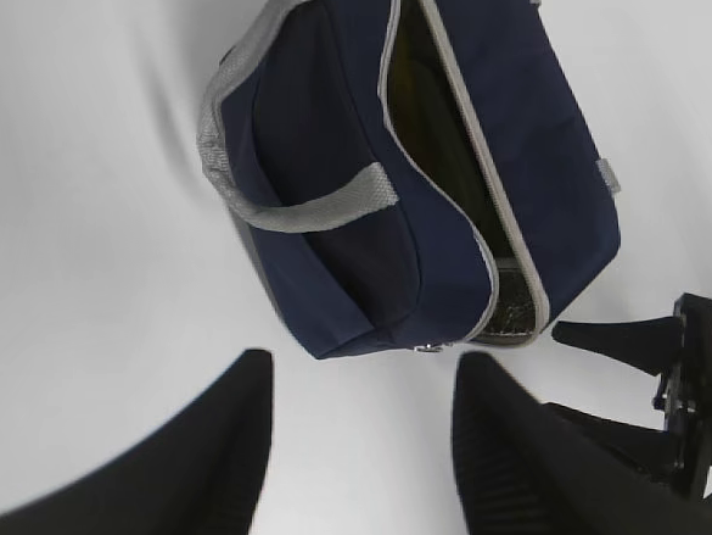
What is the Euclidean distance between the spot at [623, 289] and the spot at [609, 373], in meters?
0.08 m.

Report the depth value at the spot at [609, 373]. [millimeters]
534 mm.

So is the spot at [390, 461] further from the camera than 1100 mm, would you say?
Nope.

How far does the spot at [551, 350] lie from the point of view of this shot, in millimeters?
522 mm.

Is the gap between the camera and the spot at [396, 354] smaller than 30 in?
Yep.

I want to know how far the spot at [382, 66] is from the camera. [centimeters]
27 cm.

